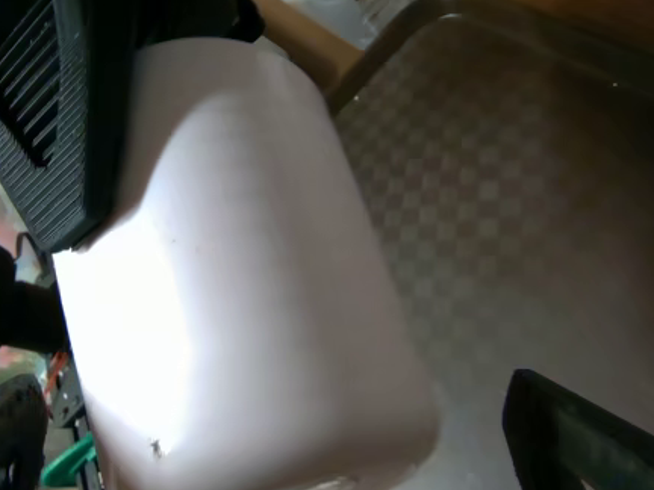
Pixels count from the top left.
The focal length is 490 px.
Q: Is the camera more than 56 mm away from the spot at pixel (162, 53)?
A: Yes.
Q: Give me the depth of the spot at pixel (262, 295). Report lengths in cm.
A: ~7.3 cm.
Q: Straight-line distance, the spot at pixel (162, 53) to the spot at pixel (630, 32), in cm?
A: ~31.7 cm.
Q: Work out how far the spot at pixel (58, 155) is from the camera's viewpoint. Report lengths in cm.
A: ~7.9 cm.
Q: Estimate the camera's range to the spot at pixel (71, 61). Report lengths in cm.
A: ~8.1 cm.
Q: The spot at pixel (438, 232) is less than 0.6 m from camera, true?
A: Yes.
